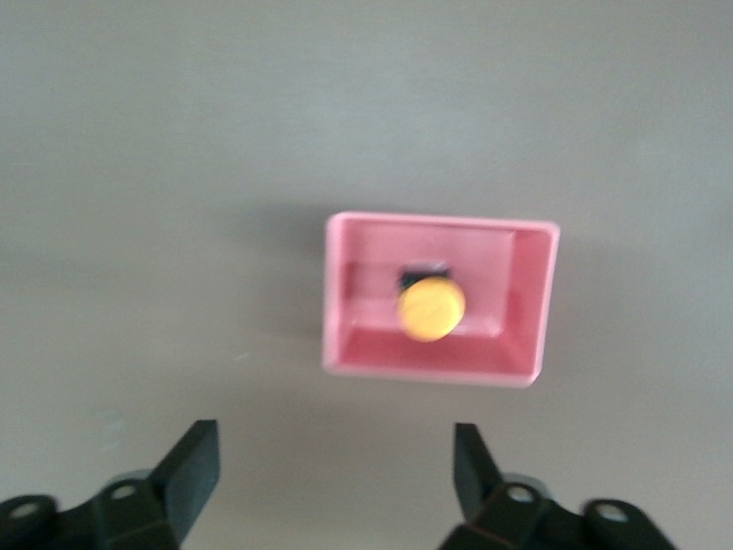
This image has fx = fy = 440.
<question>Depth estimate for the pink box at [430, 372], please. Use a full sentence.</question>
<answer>From the look of it, the pink box at [430, 372] is 12.2 inches from the camera.</answer>
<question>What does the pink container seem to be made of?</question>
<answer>It seems to be made of plastic.</answer>
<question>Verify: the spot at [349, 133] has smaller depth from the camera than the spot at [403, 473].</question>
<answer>Yep</answer>
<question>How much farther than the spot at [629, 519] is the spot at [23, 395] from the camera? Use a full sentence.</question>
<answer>The depth offset of the spot at [23, 395] relative to the spot at [629, 519] is 12.3 inches.</answer>
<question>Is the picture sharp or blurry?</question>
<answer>The picture is somewhat blurry, with soft edges throughout.</answer>
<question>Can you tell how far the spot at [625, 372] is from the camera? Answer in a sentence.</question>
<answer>The distance from the camera to the spot at [625, 372] comes out to 14.6 inches.</answer>
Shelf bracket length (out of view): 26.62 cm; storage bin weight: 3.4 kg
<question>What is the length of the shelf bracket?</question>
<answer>The shelf bracket is 26.62 cm long.</answer>
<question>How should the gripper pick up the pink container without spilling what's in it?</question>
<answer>Grip it gently by a side wall or rim and keep it level while lifting.</answer>
